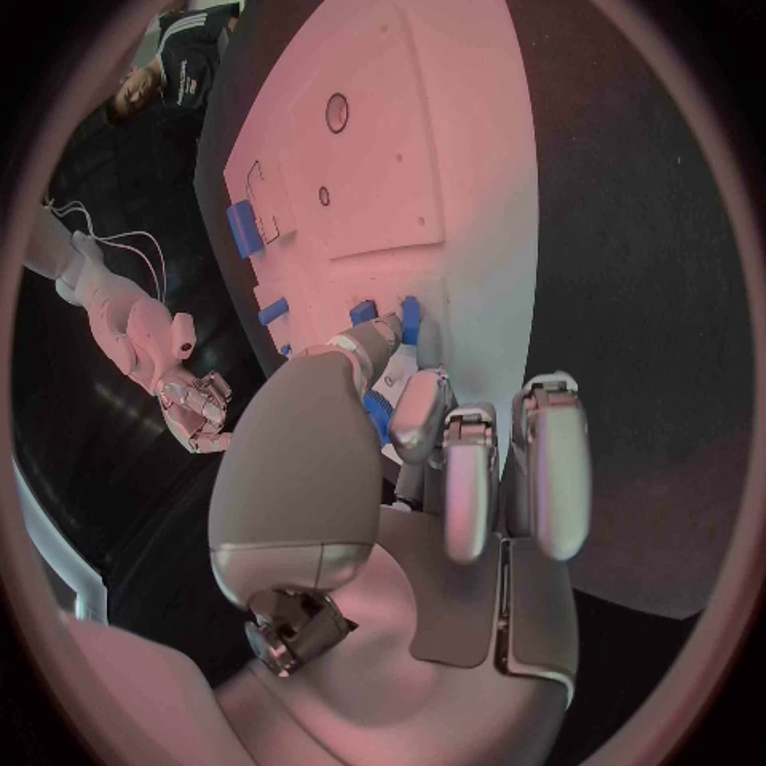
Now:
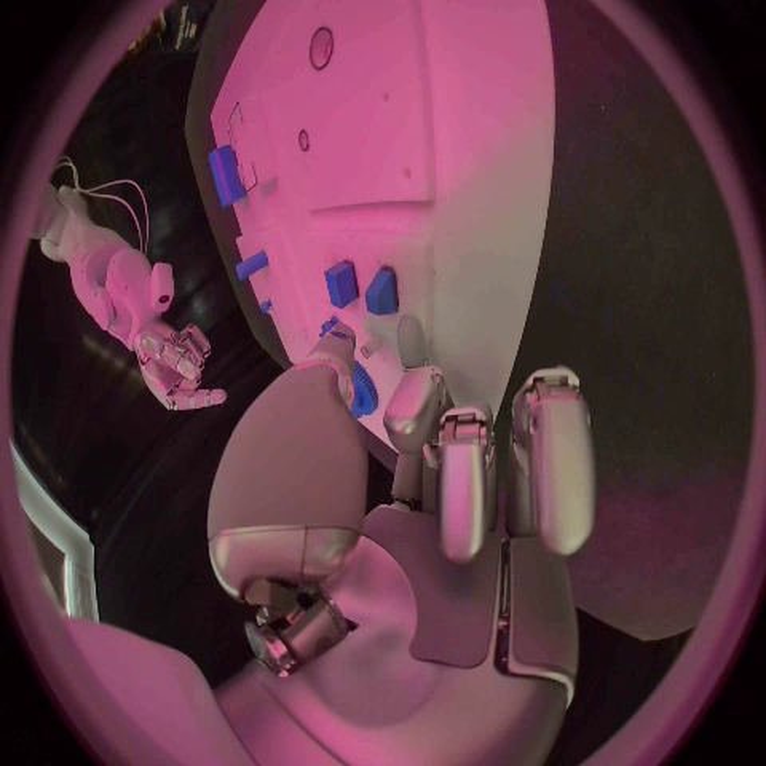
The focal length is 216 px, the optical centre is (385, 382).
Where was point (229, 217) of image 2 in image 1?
[246, 269]
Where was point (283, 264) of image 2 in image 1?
[303, 309]
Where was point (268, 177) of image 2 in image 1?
[288, 230]
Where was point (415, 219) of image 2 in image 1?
[429, 258]
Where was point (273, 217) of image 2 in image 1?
[292, 267]
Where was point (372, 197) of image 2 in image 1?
[390, 242]
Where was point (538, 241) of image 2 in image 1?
[533, 261]
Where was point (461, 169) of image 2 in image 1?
[465, 212]
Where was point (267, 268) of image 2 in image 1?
[286, 314]
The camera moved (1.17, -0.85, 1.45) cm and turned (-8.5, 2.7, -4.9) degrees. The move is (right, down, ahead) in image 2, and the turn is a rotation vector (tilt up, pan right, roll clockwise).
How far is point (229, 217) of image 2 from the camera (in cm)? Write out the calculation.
In image 1: (246, 269)
Lens distortion: too large to triangulate
Depth by eye ≈ 28.1 cm
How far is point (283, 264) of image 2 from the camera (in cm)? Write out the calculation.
In image 1: (303, 309)
Lens distortion: too large to triangulate
Depth by eye ≈ 21.4 cm
